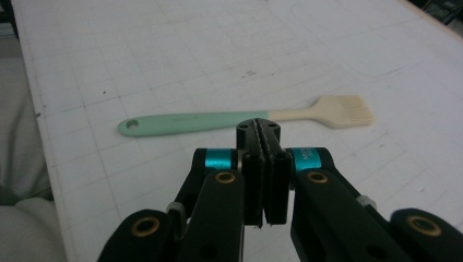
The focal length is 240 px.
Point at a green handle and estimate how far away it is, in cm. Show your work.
Pixel: (158, 124)
Endpoints: (118, 128), (266, 116)
Size in the image = √((266 − 118)² + (128 − 116)²) = 148 px
True size ≈ 10.9 cm
Distance = focal length × true size / size in the image = 240 × 10.9 / 148 = 17.7 cm
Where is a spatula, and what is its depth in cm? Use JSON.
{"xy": [341, 111], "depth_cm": 20.7}
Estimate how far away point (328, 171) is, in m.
0.072
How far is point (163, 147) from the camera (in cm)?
15.9
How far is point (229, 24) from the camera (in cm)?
25.5
